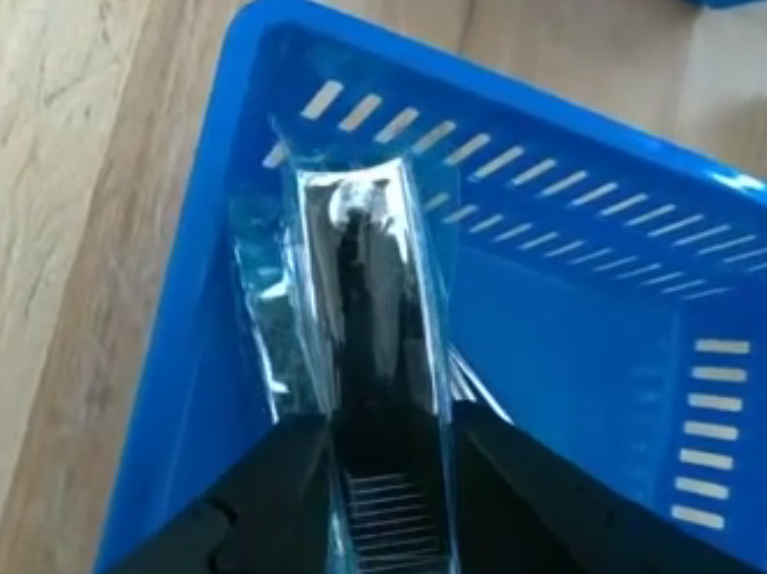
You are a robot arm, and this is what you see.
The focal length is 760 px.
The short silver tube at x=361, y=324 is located 1.7 centimeters from the end effector's fingertips.
